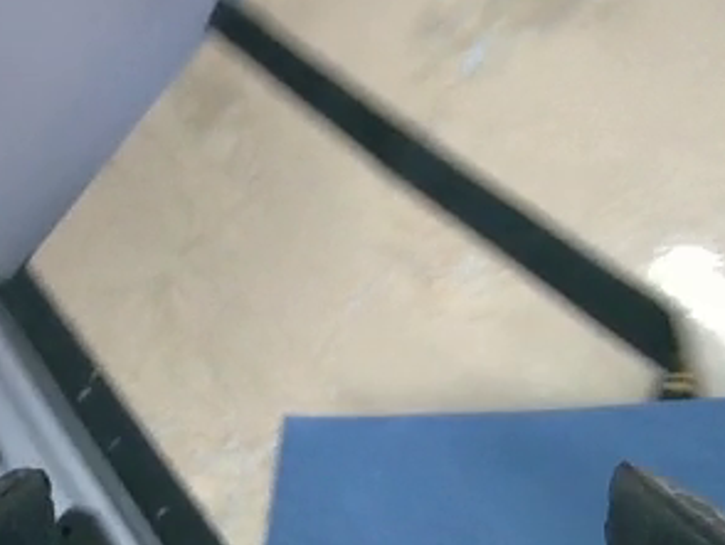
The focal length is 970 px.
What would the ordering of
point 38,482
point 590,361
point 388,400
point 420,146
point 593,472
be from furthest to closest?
point 420,146, point 388,400, point 590,361, point 593,472, point 38,482

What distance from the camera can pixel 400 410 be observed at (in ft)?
1.453

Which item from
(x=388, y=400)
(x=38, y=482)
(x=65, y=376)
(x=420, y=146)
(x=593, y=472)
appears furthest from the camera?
(x=65, y=376)

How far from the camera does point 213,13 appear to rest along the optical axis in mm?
586

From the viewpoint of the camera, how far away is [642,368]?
0.397 meters

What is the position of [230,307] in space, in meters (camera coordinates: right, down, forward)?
(-0.069, 0.019, 0.508)

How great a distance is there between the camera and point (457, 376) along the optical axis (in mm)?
435

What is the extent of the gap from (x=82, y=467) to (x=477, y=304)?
0.777 ft

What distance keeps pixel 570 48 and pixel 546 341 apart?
139mm

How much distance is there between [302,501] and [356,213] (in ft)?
0.487

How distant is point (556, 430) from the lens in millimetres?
392

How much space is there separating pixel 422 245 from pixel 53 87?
252 millimetres

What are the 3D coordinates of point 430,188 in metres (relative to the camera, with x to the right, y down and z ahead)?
(0.032, -0.039, 0.472)

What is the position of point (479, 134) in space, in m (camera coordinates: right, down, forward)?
(0.055, -0.064, 0.469)

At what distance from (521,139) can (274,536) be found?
21.3cm

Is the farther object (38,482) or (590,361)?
(590,361)

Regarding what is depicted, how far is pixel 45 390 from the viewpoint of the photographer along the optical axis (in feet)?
1.825

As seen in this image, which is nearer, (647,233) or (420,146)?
(647,233)

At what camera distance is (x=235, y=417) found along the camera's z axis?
484 mm

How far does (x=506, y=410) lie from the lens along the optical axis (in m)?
0.419

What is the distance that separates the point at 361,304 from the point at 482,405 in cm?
8.2

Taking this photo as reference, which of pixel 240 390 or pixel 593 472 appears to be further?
pixel 240 390

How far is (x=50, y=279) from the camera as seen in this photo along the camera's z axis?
58.0 centimetres
